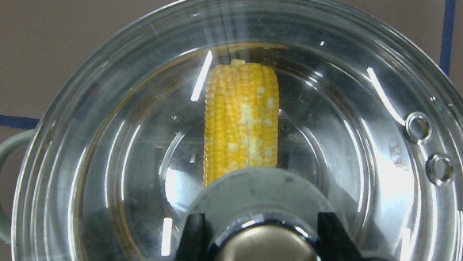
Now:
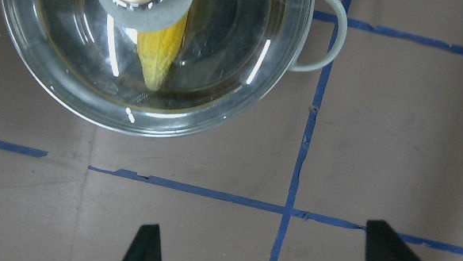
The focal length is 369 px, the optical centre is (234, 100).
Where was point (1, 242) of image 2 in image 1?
out of view
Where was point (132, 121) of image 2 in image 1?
out of view
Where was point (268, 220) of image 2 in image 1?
out of view
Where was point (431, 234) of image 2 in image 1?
out of view
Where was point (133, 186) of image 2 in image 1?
out of view
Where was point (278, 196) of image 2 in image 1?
out of view
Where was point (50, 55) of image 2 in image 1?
out of view
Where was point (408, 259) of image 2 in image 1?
on the gripper
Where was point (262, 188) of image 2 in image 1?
out of view
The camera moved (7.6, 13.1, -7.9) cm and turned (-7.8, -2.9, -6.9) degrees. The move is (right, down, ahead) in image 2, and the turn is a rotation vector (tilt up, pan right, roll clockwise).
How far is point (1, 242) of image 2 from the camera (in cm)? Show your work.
Same point in image 1: out of view, so can't triangulate
Depth ≈ 46.5 cm
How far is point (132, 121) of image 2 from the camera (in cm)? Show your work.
Same point in image 1: out of view, so can't triangulate
Depth ≈ 31.0 cm
